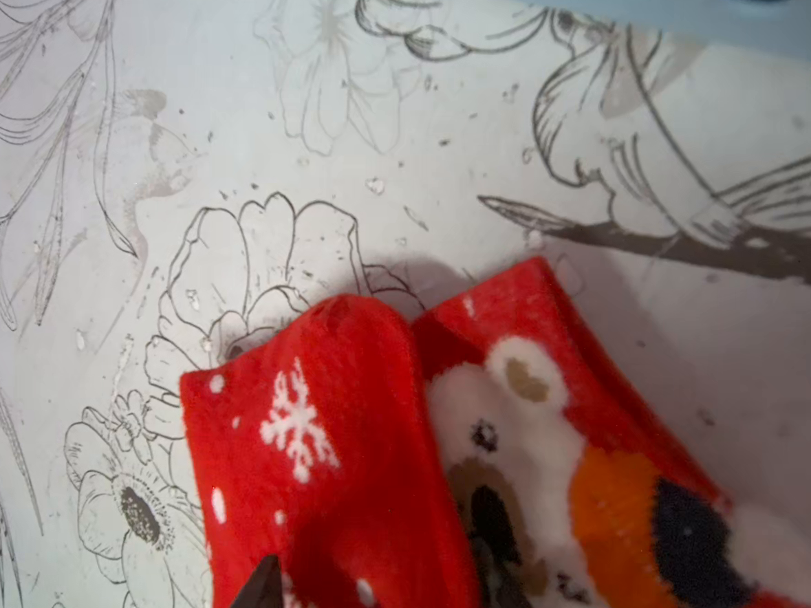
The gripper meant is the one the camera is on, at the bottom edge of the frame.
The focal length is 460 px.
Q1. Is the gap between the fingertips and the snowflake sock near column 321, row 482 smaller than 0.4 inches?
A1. no

